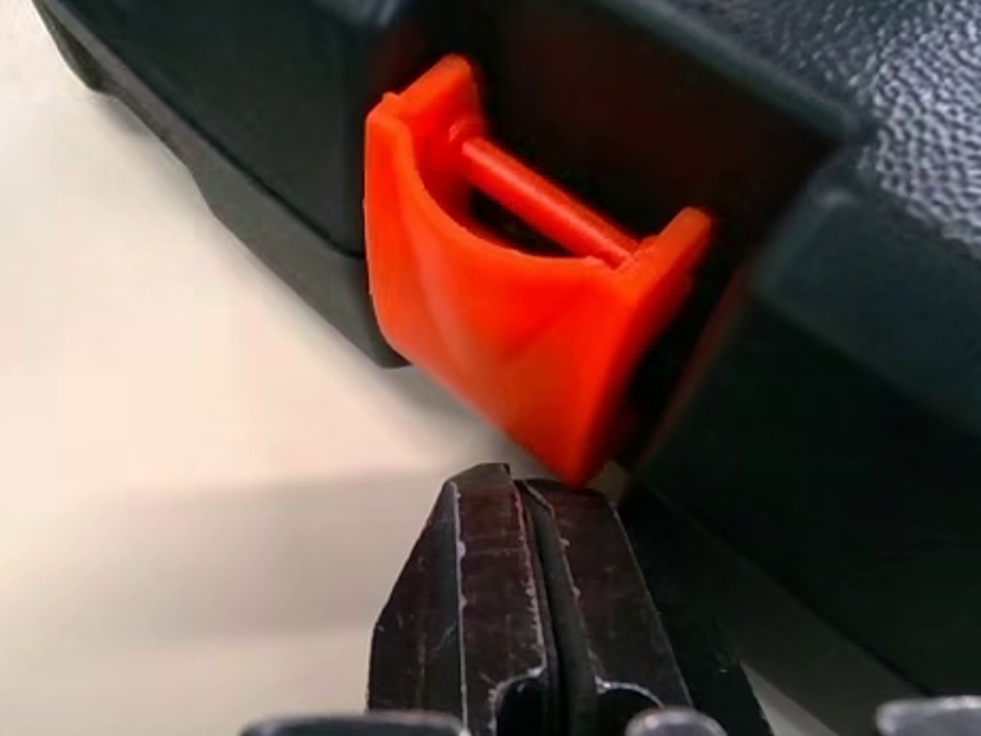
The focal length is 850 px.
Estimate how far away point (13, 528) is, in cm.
10.7
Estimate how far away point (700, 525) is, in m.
0.073
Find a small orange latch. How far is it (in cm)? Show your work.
Position in the image: (536, 338)
Edge pixels: (367, 174), (643, 352)
Span in the image = sqrt((643 - 367)**2 + (352 - 174)**2) = 328 px
True span ~ 2.9 cm
Distance from the camera = focal length * true span / span in the image = 850 * 2.9 / 328 = 7.5 cm
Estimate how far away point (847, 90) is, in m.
0.057
